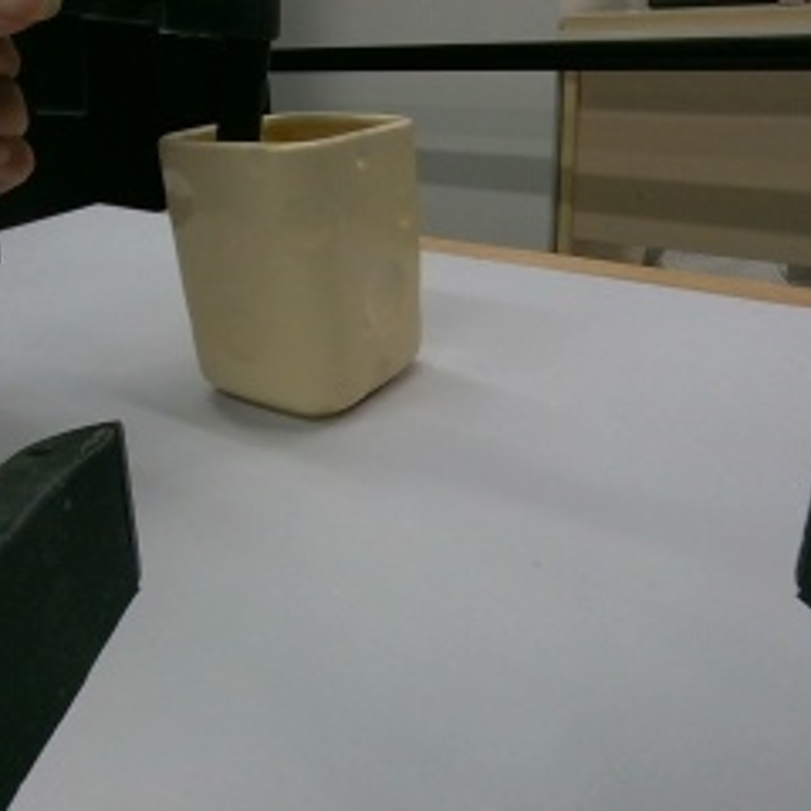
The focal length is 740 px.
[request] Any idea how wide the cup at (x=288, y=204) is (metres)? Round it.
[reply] Looks like 0.10 metres.
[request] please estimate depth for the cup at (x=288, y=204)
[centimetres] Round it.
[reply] Roughly 26 centimetres.
